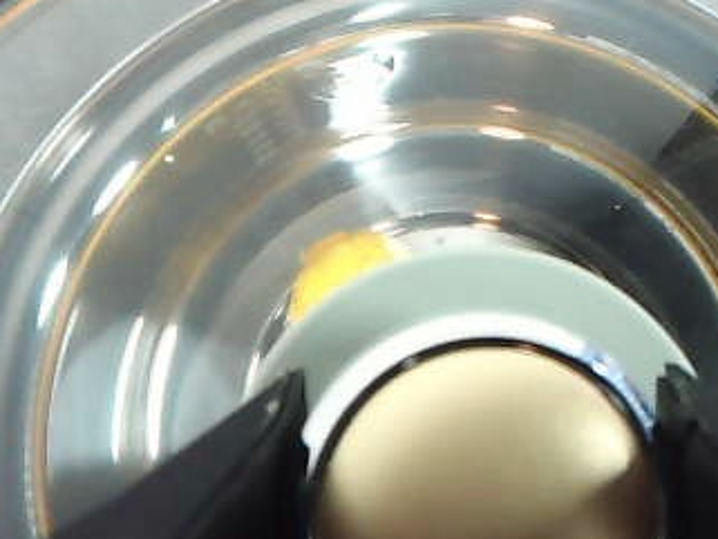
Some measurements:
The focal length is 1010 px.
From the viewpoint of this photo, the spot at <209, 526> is 94 millimeters away.
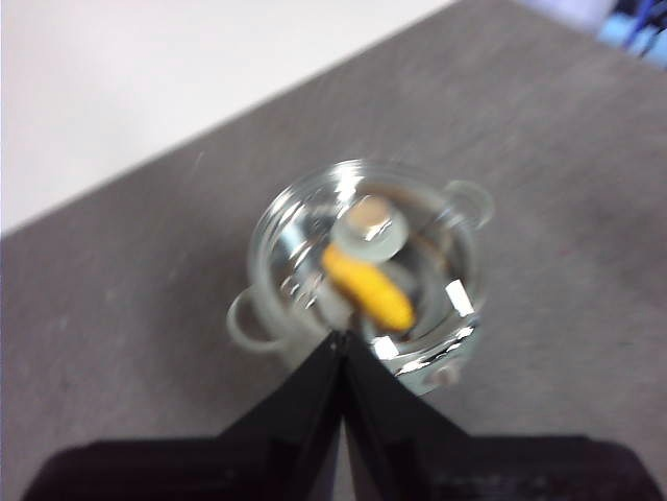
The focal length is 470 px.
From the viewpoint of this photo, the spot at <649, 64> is 823 millimeters away.
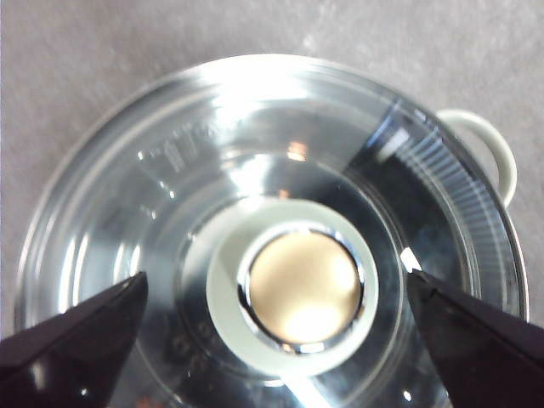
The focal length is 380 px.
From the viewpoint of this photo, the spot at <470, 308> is 99 millimeters away.
